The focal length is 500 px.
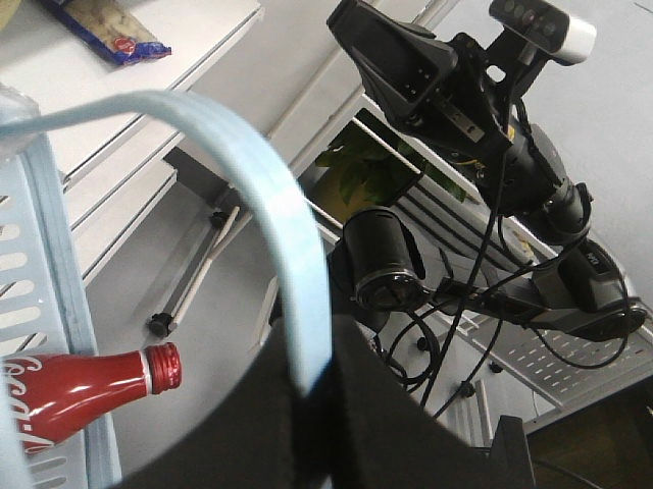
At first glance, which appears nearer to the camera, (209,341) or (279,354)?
(279,354)

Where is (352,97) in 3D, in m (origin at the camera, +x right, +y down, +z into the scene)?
(0.084, -0.284, 1.138)

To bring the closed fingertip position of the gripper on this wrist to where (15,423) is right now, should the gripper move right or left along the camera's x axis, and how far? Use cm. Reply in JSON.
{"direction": "left", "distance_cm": 15.5}

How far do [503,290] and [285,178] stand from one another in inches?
19.79

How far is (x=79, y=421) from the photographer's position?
0.294 meters

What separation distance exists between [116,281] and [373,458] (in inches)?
53.34

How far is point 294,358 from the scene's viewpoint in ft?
0.297

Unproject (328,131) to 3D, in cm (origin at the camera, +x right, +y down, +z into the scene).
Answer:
(3.0, -21.4, 118.1)

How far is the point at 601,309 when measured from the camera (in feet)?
1.738

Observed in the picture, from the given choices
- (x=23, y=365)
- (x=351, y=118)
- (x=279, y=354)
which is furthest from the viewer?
(x=351, y=118)

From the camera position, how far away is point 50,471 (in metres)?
0.300

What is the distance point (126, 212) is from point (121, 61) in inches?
25.81

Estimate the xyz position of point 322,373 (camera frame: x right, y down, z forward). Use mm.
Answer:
(1, 27, 91)

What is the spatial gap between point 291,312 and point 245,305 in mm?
1477

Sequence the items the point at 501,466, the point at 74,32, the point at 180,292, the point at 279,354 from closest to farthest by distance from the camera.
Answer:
the point at 279,354 < the point at 501,466 < the point at 74,32 < the point at 180,292

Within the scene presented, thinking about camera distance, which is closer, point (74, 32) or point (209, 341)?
point (74, 32)

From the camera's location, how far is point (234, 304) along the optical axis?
1.508 m

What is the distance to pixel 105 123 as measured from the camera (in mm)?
673

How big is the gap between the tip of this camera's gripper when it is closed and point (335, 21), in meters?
0.241

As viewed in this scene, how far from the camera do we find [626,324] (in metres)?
0.540

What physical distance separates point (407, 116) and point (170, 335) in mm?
1138

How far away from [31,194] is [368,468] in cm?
29.7

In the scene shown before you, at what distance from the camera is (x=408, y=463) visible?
6.6 cm

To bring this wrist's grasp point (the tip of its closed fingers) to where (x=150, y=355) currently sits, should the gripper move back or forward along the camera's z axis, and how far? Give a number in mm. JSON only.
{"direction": "forward", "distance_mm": 204}

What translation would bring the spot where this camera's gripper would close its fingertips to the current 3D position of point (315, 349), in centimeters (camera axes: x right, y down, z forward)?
(0.0, -0.7, -3.0)

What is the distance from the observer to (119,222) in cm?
123.0
